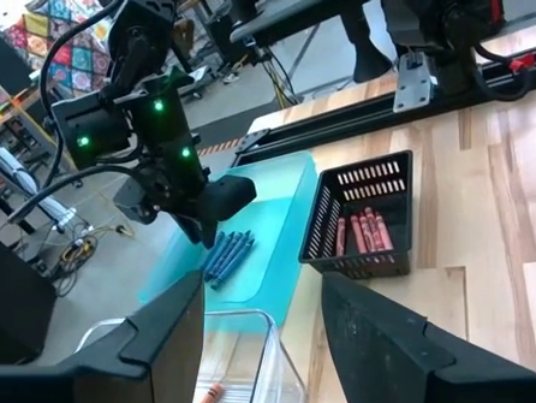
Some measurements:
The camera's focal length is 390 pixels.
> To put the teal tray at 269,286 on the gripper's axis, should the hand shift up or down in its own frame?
down
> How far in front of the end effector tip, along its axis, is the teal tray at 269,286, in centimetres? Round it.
approximately 26 centimetres
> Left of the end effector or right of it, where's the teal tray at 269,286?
right
